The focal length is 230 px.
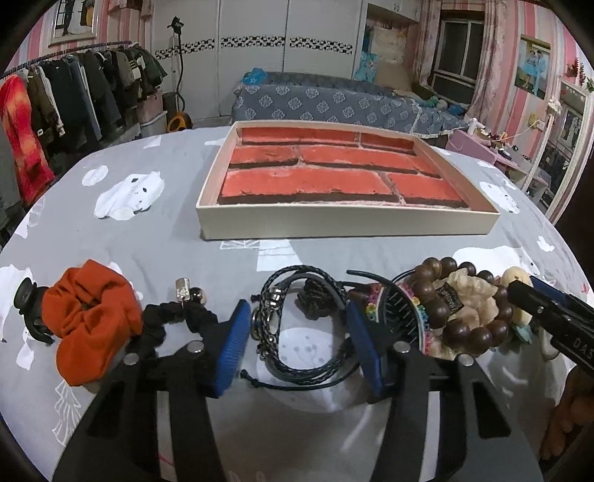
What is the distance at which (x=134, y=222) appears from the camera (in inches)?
7.45

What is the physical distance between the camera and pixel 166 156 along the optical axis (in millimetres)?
293

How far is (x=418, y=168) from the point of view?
12.61 inches

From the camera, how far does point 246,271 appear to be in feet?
0.536

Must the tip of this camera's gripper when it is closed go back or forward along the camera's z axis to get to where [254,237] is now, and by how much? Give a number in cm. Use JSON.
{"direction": "forward", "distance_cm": 5.4}

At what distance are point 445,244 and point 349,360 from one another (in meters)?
0.162

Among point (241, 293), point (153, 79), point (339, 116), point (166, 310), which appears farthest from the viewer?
point (153, 79)

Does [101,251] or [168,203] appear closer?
[101,251]

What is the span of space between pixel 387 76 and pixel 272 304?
12.541 ft

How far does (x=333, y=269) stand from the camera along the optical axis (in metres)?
0.170

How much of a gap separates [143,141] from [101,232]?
0.890 ft

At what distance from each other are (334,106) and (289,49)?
6.891 feet

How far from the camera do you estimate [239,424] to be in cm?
8.9

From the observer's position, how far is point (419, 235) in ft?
0.671

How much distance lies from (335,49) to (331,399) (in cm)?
363.1

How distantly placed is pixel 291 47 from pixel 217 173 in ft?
10.896

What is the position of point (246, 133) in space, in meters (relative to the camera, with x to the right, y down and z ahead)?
(-0.083, -0.178, 0.334)

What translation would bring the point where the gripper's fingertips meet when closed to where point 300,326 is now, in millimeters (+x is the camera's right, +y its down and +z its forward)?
(2, 17, 5)

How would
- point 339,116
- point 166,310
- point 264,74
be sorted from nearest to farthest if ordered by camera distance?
1. point 166,310
2. point 339,116
3. point 264,74

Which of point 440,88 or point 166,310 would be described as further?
point 440,88

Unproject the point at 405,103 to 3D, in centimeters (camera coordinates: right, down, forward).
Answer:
(77.2, -99.9, 127.5)

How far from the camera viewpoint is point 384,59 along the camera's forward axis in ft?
7.974

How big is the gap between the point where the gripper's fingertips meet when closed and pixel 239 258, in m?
0.065

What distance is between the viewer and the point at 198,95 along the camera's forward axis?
254.5cm

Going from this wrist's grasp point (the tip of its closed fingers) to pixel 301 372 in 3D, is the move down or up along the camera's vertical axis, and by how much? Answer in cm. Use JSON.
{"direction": "down", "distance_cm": 3.4}

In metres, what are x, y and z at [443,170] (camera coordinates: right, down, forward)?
(0.233, -0.116, 0.299)

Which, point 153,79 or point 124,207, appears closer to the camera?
point 124,207
